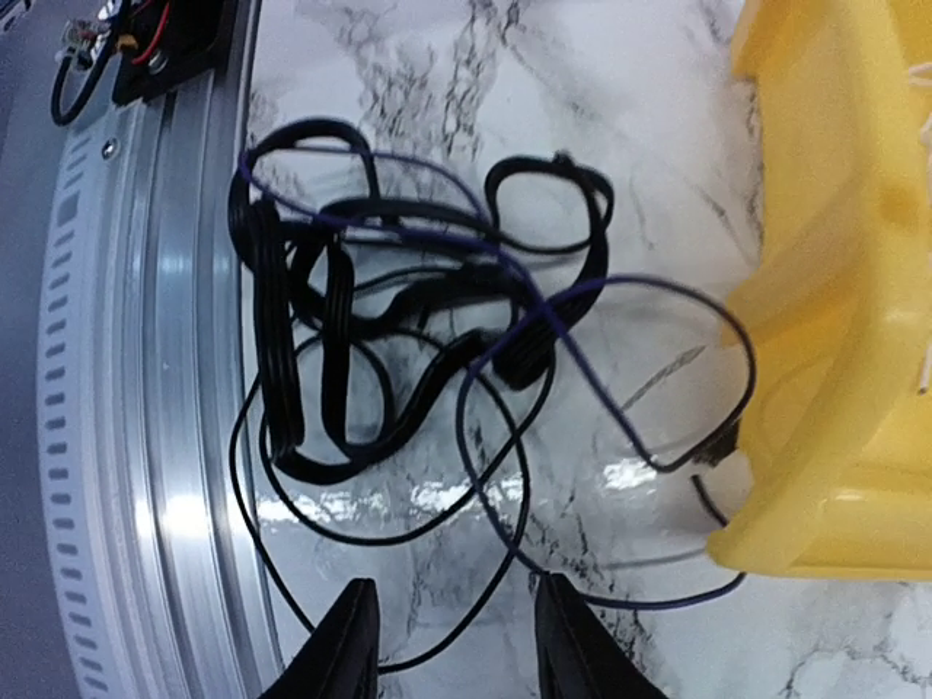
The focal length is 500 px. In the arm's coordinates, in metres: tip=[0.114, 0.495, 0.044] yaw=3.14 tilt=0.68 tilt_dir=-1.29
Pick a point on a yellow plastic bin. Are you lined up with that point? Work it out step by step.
Yellow plastic bin: at (836, 305)
Going straight down, the gripper lands at: (485, 564)
Error right in the picture ~ 0.070 m
Error up in the picture ~ 0.051 m
Picture right, in the arm's axes = (cos(yaw), sin(yaw)) = (cos(3.14), sin(3.14)) = (-1.000, 0.002)
Picture up, in the arm's axes = (-sin(yaw), cos(yaw)) = (-0.002, -1.000)
Move = error right * picture right + error up * picture up = 0.070 * (-1.000, 0.002) + 0.051 * (-0.002, -1.000) = (-0.070, -0.051) m
New position = tip + move = (0.114, 0.495) + (-0.070, -0.051) = (0.044, 0.444) m
Length of the move = sqrt((-0.070)**2 + (-0.051)**2) = 0.087 m
Lined up (within 0.02 m)? 0.087 >= 0.02, so no
